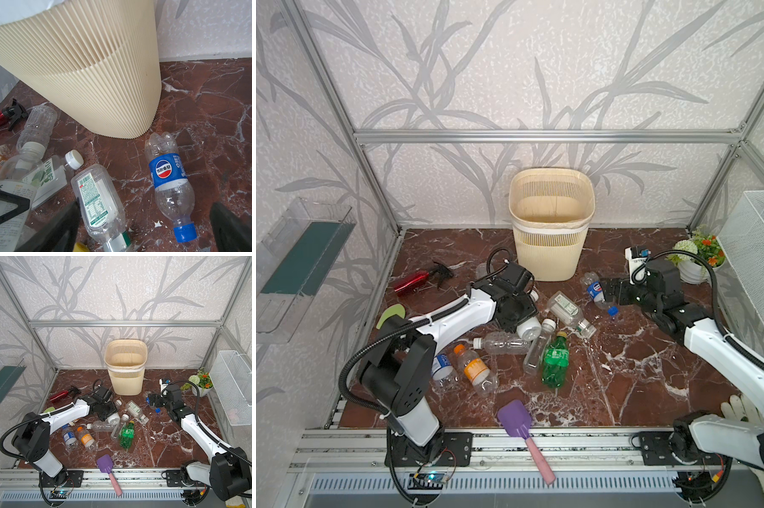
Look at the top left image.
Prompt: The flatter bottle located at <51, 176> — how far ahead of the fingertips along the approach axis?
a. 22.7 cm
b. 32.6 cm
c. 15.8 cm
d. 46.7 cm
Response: c

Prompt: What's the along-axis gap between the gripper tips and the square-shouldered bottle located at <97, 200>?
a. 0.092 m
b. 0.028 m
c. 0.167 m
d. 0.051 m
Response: a

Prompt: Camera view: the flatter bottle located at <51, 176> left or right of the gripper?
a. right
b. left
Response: b

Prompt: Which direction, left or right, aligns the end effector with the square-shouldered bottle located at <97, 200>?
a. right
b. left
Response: b

